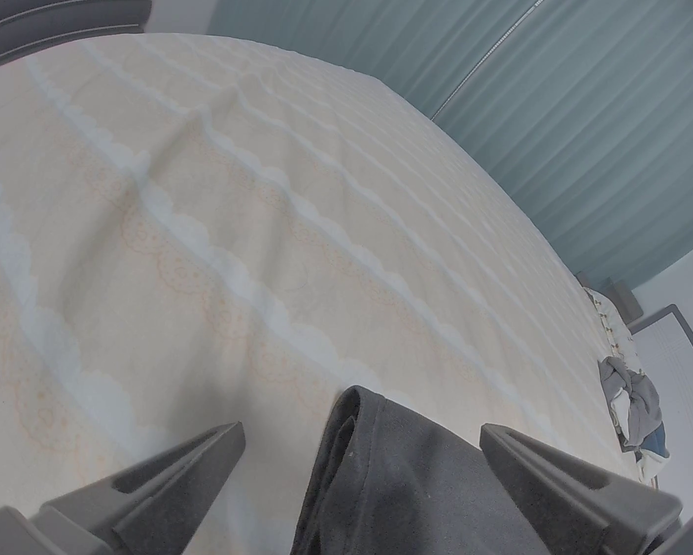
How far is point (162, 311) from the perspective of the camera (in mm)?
88

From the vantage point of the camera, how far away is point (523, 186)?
3.873ft

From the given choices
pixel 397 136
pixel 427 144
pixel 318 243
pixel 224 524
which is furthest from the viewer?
pixel 427 144

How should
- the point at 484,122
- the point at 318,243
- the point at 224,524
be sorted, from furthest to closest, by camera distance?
the point at 484,122 > the point at 318,243 > the point at 224,524

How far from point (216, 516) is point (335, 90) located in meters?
0.572

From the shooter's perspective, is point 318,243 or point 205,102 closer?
point 318,243

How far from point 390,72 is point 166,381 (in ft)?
5.067

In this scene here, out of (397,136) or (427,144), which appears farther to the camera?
(427,144)

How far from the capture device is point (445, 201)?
0.350 m

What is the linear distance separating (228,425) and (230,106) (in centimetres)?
25.3

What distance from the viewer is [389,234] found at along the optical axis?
0.209 meters

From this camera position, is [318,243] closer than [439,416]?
No

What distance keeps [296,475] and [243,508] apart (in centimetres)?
2.3

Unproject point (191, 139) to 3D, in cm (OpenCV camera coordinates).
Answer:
(-10.6, -9.6, 15.2)

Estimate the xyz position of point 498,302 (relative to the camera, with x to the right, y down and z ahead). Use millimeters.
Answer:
(168, 25, 256)

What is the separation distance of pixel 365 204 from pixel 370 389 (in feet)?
0.504

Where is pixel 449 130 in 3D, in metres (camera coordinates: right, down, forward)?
(0.523, -0.774, 1.189)

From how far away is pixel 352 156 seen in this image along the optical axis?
263 mm

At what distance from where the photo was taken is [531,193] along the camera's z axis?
46.46 inches

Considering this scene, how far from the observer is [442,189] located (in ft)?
1.248

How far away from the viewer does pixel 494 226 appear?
446 mm

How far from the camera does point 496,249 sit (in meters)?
0.357

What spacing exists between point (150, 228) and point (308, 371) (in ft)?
0.329
